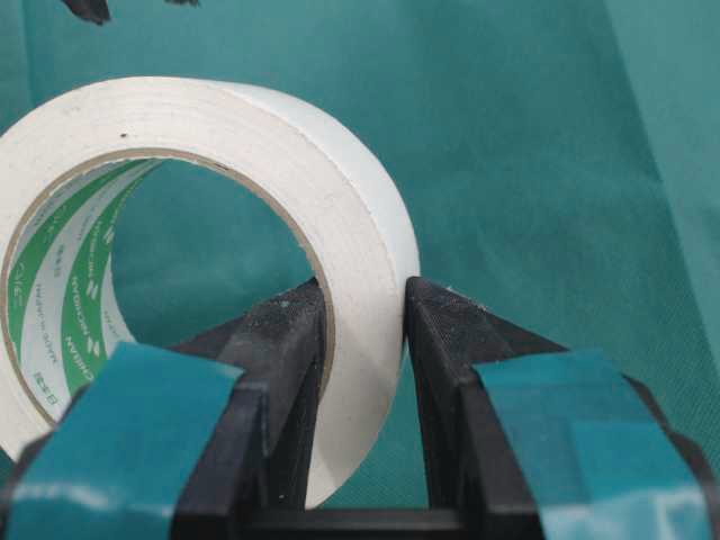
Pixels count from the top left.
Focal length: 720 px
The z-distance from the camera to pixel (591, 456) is 2.8 in.
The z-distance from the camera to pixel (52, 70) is 13.4 in.
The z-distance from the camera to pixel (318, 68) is 12.4 in.
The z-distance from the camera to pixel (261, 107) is 5.2 in.
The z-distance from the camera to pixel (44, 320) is 6.5 in.
